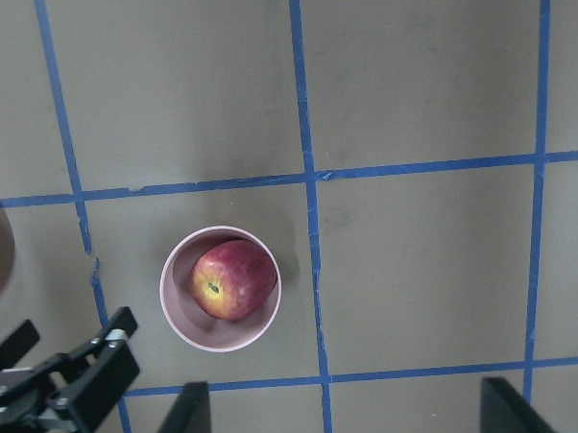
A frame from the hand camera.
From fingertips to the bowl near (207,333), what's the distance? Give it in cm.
Something like 33.6cm.
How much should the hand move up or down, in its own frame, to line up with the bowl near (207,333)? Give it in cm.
The gripper should go 8.4cm down.
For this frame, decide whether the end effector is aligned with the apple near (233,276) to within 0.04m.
no
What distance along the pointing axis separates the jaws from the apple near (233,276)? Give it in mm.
About 266mm.
